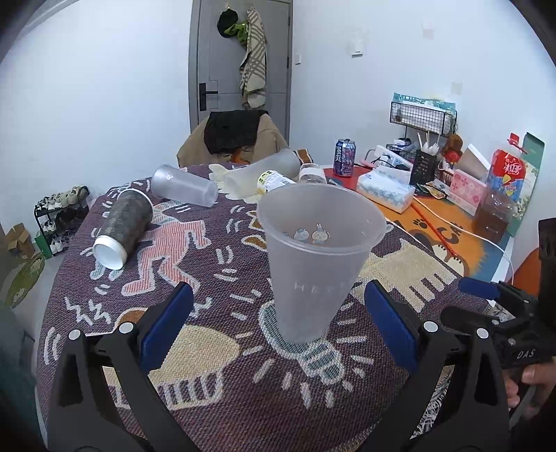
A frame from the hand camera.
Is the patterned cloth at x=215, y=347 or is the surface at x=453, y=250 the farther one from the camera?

For the patterned cloth at x=215, y=347 versus the surface at x=453, y=250, the deeper object is the surface at x=453, y=250.

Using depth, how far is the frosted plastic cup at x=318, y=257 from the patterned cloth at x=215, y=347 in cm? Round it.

Taking depth into account, the frosted plastic cup at x=318, y=257 and the patterned cloth at x=215, y=347 are 17 cm apart.

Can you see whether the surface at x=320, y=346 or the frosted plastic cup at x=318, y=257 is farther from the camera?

For the surface at x=320, y=346 versus the frosted plastic cup at x=318, y=257, the deeper object is the surface at x=320, y=346.

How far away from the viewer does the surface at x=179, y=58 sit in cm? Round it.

The distance from the camera to the surface at x=179, y=58 comes out to 116 cm.

